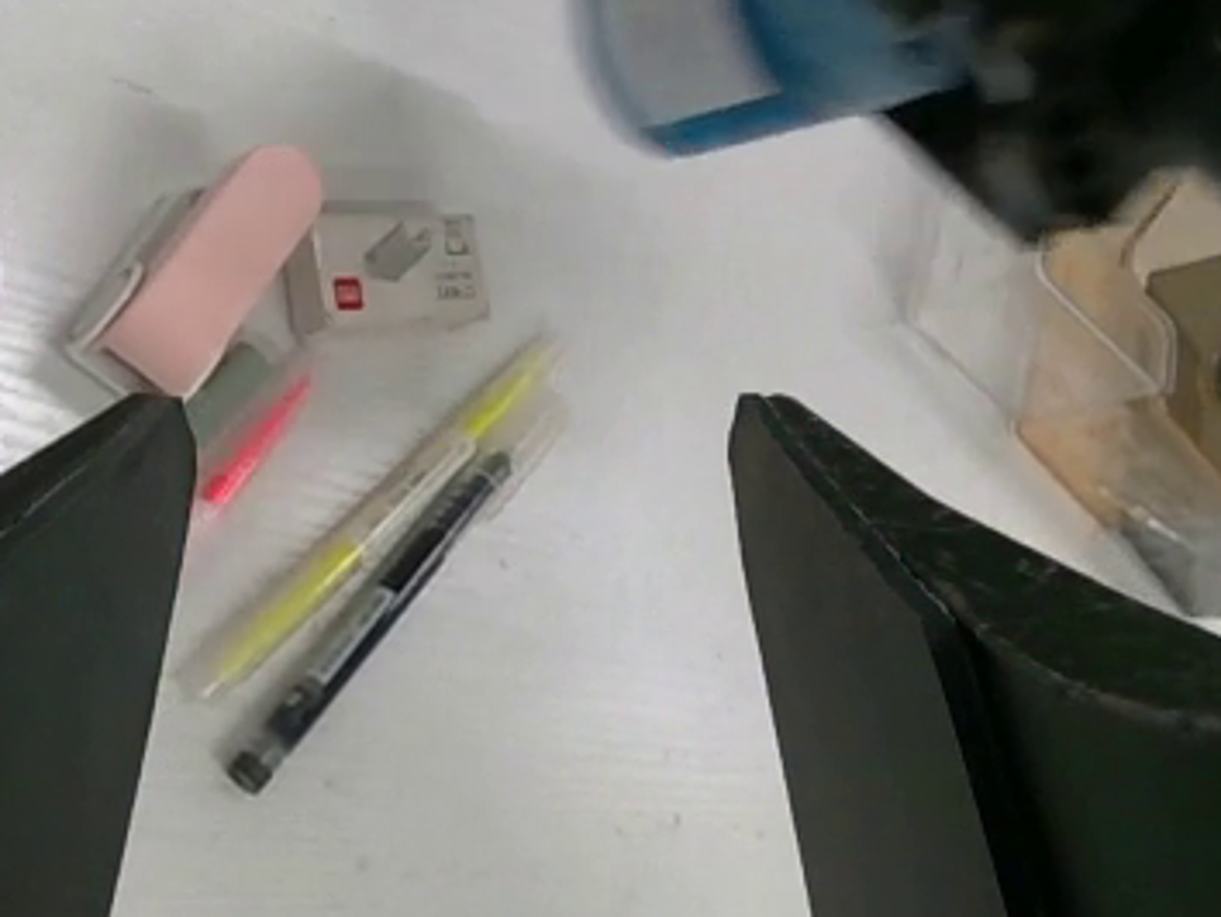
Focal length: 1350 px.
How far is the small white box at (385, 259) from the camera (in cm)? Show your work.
Real span: about 3.4 cm
Opposite edges: (383, 205), (389, 329)
Span in pixels = sqrt((389 - 383)^2 + (329 - 205)^2) = 124 px
Depth = focal length * real span / span in pixels = 1350 * 3.4 / 124 = 37.0 cm
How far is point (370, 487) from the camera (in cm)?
35.2
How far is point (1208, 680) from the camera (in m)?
0.07
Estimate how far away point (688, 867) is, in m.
0.38
